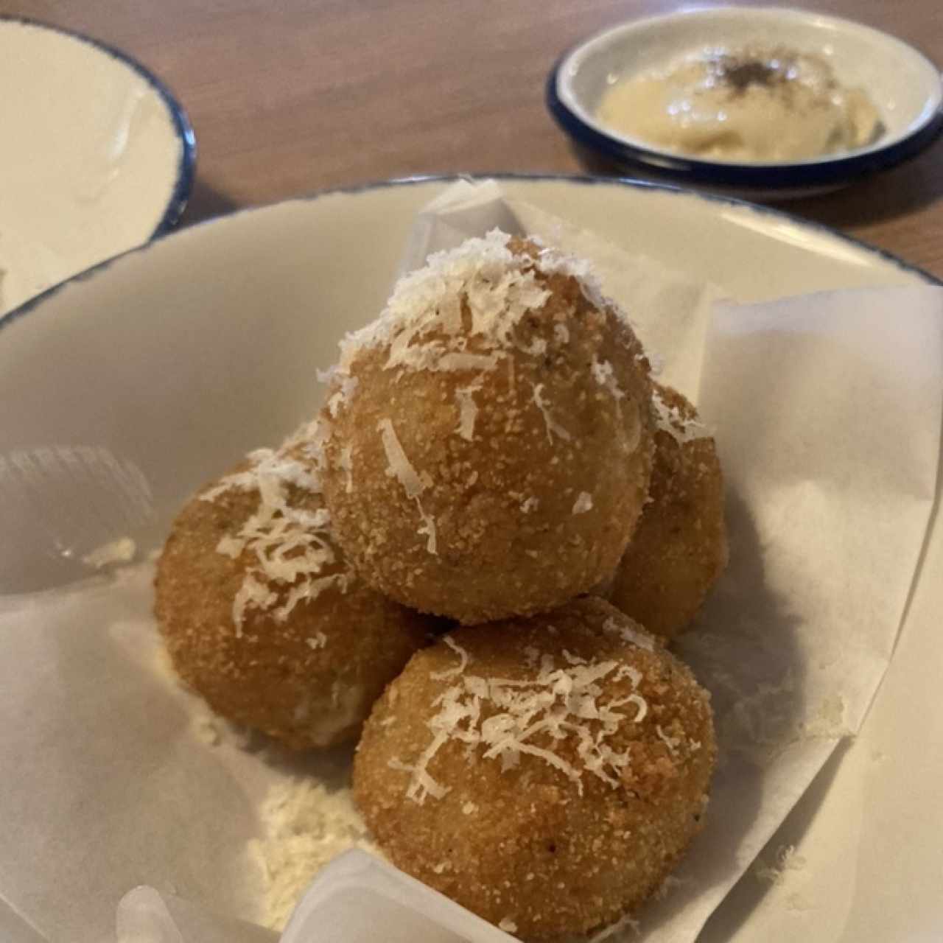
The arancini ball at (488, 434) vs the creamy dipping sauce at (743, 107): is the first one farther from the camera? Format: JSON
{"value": false}

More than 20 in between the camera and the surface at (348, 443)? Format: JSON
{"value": false}

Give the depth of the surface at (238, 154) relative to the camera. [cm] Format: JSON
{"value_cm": 38.4}

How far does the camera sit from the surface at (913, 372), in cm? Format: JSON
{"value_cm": 25.8}

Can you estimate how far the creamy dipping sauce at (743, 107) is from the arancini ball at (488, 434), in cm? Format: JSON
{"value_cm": 18.1}

